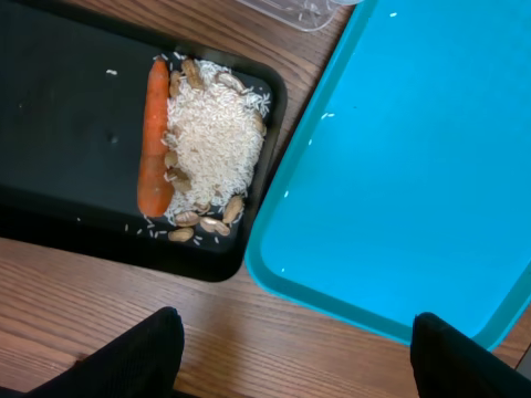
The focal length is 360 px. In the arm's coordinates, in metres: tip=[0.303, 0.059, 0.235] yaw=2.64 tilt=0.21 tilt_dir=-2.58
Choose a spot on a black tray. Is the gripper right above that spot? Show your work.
Black tray: pixel (43, 143)
Going straight down, the gripper lands at: (270, 167)
Error right in the image ≈ -0.192 m
Error up in the image ≈ 0.021 m
Image right, in the arm's axes = (cos(yaw), sin(yaw)) = (cos(2.64), sin(2.64)) = (-0.877, 0.481)
Image up, in the arm's axes = (-sin(yaw), cos(yaw)) = (-0.481, -0.877)
Move = error right × image right + error up × image up = -0.192 × (-0.877, 0.481) + 0.021 × (-0.481, -0.877) = (0.158, -0.111) m
Target = tip + move = (0.303, 0.059) + (0.158, -0.111) = (0.461, -0.052) m
Distance to move = √(0.158² + (-0.111)²) = 0.193 m
Lined up (within 0.02 m)? 0.193 ≥ 0.02, so no
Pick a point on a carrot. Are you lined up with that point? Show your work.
Carrot: pixel (156, 189)
Going straight down, the gripper lands at: (270, 167)
Error right in the image ≈ -0.094 m
Error up in the image ≈ -0.014 m
Image right, in the arm's axes = (cos(yaw), sin(yaw)) = (cos(2.64), sin(2.64)) = (-0.877, 0.481)
Image up, in the arm's axes = (-sin(yaw), cos(yaw)) = (-0.481, -0.877)
Move = error right × image right + error up × image up = -0.094 × (-0.877, 0.481) + (-0.014) × (-0.481, -0.877) = (0.089, -0.033) m
Target = tip + move = (0.303, 0.059) + (0.089, -0.033) = (0.392, 0.026) m
Distance to move = √(0.089² + (-0.033)²) = 0.095 m
Lined up (within 0.02 m)? 0.095 ≥ 0.02, so no
